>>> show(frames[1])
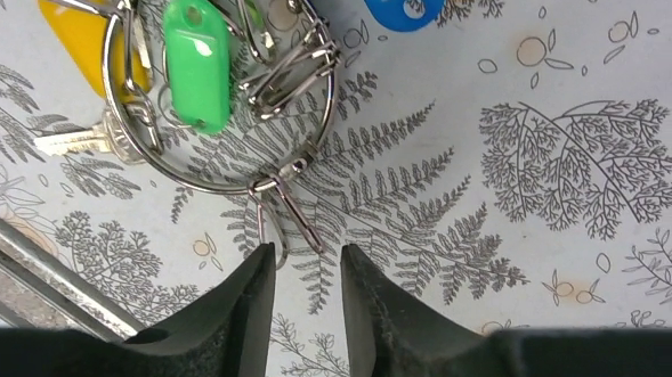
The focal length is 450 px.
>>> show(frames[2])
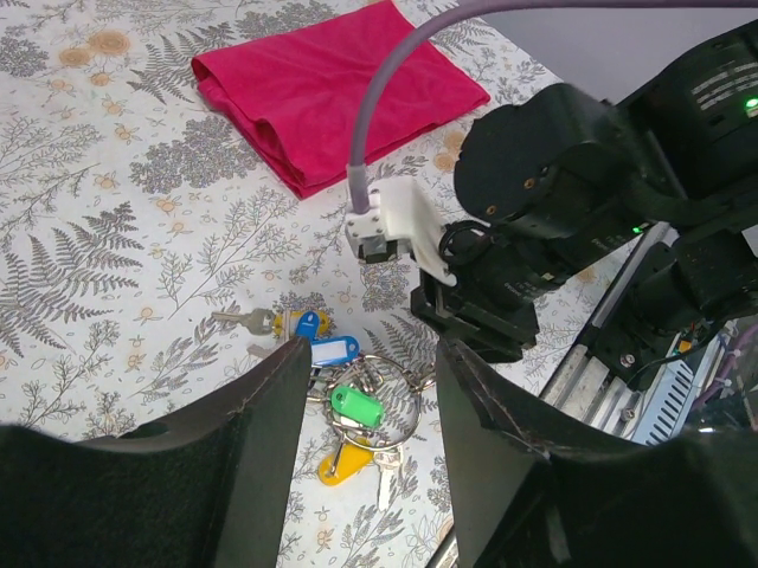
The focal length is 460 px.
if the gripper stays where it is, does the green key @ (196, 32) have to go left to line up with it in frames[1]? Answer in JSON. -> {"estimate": false}
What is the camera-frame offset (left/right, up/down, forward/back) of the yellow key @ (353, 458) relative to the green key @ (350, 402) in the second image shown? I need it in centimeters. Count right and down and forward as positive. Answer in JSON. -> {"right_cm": 0.2, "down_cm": 4.3, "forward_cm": -1.0}
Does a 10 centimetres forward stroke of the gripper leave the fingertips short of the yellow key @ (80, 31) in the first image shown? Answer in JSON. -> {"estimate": false}
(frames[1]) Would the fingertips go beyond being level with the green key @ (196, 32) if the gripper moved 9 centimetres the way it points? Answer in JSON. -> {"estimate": true}
